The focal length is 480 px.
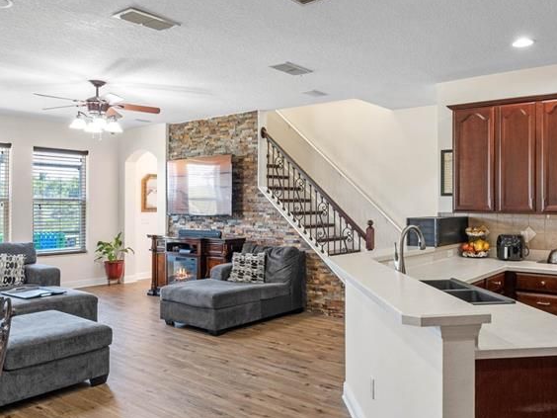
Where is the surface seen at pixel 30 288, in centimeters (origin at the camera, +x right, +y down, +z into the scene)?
(-296, 95, 618)

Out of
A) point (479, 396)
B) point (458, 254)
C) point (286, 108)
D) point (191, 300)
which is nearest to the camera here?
point (479, 396)

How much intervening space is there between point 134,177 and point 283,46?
246 inches

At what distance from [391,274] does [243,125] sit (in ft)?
17.3

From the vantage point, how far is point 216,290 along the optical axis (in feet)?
18.8

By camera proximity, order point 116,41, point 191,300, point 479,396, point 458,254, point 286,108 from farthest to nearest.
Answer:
point 286,108 → point 191,300 → point 458,254 → point 116,41 → point 479,396

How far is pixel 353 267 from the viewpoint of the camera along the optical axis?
2958mm

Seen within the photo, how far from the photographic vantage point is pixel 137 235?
9.78 metres

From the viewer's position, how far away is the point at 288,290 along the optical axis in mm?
6505

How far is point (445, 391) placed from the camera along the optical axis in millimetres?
1721

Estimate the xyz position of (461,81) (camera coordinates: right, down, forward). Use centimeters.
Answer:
(198, -137, 496)

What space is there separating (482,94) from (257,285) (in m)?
3.52

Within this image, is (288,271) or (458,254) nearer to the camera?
(458,254)

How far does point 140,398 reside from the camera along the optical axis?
12.7 feet

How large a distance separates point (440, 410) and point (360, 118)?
242 inches

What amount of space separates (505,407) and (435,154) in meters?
5.13

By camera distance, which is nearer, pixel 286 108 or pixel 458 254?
pixel 458 254

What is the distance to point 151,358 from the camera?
485cm

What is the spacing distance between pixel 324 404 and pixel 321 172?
4.95 meters

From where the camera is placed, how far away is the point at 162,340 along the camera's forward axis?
5460 millimetres

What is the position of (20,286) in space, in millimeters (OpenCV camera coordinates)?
(-3175, 959, 6380)

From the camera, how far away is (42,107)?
7152 millimetres
